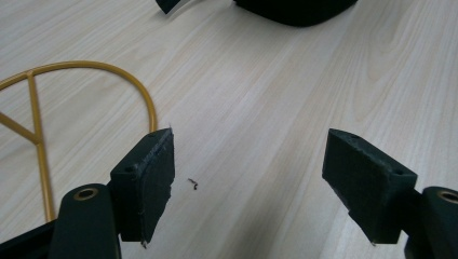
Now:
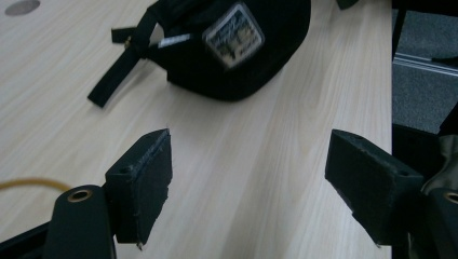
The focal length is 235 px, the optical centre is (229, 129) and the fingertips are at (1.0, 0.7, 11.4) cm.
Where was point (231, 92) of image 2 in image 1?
[305, 14]
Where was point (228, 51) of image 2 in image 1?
out of view
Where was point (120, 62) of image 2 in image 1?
out of view
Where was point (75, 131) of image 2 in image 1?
[137, 32]
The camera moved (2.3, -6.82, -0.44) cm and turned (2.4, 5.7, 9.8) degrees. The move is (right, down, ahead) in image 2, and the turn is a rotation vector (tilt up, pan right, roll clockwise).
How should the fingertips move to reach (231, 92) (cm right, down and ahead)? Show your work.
Match in image 1: (305, 14)
Lens distortion: small
With the camera's turn undone = (305, 14) rotated by (-2.4, -5.7, -9.8) degrees = (260, 20)
Parallax in y = 20 - 92 = -72 px
Pixels from centre = 20 - 129 = -109 px
Depth = (focal length × move down - pixels from centre × move ahead) / parallax = (235 × (-6.82) - (-109) × (-0.44)) / (-72) = (-1602.7 - 47.96) / (-72) = -1650.66 / (-72) = 22.9 cm
Right of the camera = (x - centre x) × depth / focal length = (231 - 229) × 22.9 / 235 = 0.2 cm
Down from the camera = (y - centre y) × depth / focal length = (92 - 129) × 22.9 / 235 = -3.6 cm
From the fingertips = (right, down, depth) - fingertips = (0.2, -3.6, 22.9) - (1.0, 0.7, 11.4) = (-0.8, -4.3, 11.5) cm
If I closed now, would that point be between the fingertips? no
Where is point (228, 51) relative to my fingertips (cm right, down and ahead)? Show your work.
Match in image 1: out of view, so can't triangulate
Depth ≈ 15.3 cm
Right of the camera = (x - centre x) × depth / focal length = (228 - 229) × 15.3 / 235 = -0.1 cm
Down from the camera = (y - centre y) × depth / focal length = (51 - 129) × 15.3 / 235 = -5.1 cm
From the fingertips = (right, down, depth) - fingertips = (-0.1, -5.1, 15.3) - (1.0, 0.7, 11.4) = (-1.1, -5.8, 3.9) cm
If I closed now, would that point be between the fingertips? no
